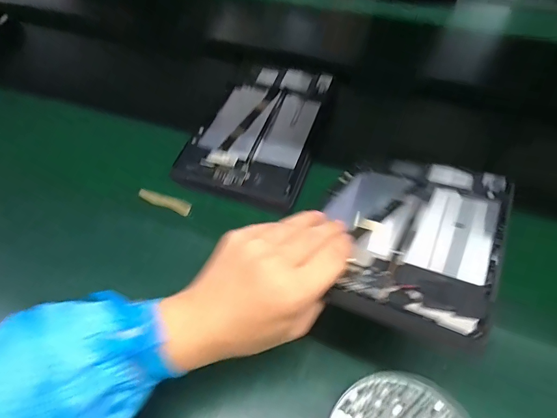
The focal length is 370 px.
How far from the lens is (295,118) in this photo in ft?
1.655

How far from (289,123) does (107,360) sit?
0.363 meters

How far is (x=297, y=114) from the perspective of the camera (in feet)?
1.675

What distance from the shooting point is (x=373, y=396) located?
0.306 m

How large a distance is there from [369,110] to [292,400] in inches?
25.42

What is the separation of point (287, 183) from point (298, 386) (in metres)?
0.213

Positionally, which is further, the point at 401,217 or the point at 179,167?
the point at 179,167

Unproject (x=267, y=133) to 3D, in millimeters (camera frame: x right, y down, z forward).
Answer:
(-14, -98, 490)

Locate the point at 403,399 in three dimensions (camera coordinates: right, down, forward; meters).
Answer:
(0.101, 0.155, 0.305)

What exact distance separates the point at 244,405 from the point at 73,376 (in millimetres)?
145

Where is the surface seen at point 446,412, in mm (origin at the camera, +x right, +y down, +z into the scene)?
(134, 162, 299)

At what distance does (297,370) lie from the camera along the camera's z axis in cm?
33.3

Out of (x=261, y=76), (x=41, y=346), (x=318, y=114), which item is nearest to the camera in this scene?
(x=41, y=346)

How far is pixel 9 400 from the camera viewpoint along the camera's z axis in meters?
0.216

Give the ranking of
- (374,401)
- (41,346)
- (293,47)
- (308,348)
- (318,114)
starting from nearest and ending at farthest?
(41,346) < (374,401) < (308,348) < (318,114) < (293,47)

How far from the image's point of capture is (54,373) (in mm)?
222

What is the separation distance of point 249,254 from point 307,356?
152 millimetres

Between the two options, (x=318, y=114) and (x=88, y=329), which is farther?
(x=318, y=114)

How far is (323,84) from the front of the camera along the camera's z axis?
0.544m

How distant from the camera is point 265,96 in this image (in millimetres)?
533

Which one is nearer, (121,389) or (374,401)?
(121,389)

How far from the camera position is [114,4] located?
3.123ft

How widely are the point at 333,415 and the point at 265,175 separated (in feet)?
0.836
